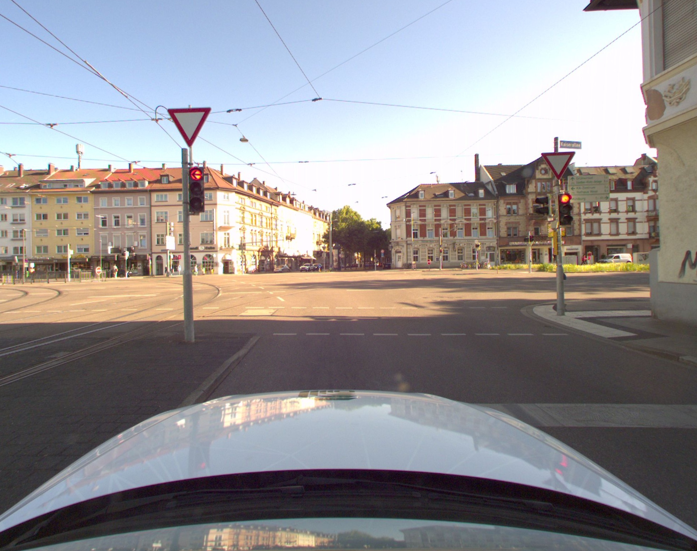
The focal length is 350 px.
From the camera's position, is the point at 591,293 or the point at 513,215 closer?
the point at 591,293

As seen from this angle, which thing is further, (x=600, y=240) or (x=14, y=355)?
(x=600, y=240)

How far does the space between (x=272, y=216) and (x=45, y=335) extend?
68.0m

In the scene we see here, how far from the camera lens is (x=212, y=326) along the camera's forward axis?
25.1 ft

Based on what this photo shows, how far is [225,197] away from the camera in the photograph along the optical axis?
56.7m

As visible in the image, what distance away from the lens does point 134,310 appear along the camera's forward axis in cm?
1026

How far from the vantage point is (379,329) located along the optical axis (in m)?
7.55

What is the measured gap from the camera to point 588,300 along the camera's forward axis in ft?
38.8

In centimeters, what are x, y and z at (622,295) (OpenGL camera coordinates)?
(1019, -72, -1390)

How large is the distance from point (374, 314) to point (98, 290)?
17.4 meters

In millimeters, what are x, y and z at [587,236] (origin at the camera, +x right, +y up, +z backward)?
(38984, 6439, -60051)

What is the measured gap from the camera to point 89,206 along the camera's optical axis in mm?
54650

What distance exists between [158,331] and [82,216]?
6427 cm

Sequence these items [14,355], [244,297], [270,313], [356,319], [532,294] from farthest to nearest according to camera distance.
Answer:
[532,294]
[244,297]
[270,313]
[356,319]
[14,355]

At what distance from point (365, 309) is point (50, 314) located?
9.40 meters

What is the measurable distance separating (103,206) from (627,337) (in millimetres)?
68315

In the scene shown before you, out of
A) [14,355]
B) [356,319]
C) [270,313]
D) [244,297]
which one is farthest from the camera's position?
[244,297]

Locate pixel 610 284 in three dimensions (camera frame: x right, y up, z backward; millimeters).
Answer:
(13026, -429, -18460)

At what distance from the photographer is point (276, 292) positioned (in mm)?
15406

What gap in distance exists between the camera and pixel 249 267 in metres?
62.3

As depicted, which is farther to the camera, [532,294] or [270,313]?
[532,294]

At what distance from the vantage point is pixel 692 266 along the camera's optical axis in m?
7.44

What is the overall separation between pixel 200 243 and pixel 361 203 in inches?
1625
